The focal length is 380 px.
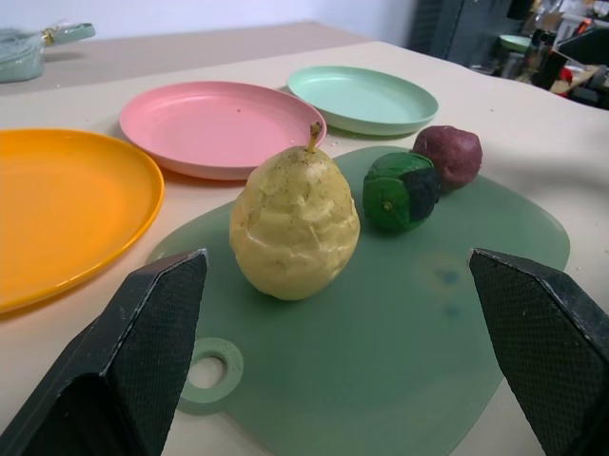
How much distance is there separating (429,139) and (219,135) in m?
0.200

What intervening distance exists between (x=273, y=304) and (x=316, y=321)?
1.04 inches

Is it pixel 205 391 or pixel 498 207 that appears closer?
pixel 205 391

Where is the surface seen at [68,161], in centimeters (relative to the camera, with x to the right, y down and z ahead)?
(-19.2, -5.6, 30.4)

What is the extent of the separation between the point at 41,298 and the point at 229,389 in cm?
11.1

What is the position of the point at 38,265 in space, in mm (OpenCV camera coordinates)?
(-157, 21, 220)

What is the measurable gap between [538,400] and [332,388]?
0.121 metres

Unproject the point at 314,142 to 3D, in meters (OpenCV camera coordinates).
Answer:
(0.005, -0.042, 0.179)

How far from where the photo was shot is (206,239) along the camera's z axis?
0.829ft

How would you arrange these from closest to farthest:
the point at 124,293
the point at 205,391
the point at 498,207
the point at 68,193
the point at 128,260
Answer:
the point at 124,293, the point at 205,391, the point at 128,260, the point at 68,193, the point at 498,207

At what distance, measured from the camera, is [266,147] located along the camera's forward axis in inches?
14.48

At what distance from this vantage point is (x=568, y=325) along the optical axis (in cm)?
6.3

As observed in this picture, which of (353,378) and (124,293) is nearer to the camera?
(124,293)

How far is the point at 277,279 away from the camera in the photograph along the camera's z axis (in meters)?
0.187

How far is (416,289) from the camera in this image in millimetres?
238

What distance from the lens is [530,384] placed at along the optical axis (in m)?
0.074

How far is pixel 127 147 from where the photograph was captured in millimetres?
307

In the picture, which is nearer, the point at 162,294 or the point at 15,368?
the point at 162,294

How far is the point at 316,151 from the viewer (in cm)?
18.4

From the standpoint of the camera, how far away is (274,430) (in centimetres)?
16.2

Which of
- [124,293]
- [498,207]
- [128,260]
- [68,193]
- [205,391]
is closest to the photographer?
[124,293]

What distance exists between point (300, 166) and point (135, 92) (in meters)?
0.368
